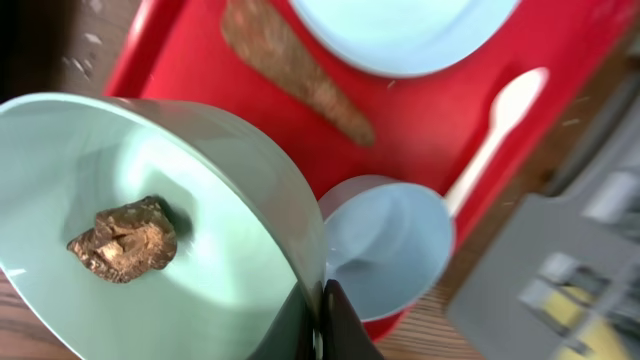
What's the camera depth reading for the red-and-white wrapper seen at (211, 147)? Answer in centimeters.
Red-and-white wrapper not found

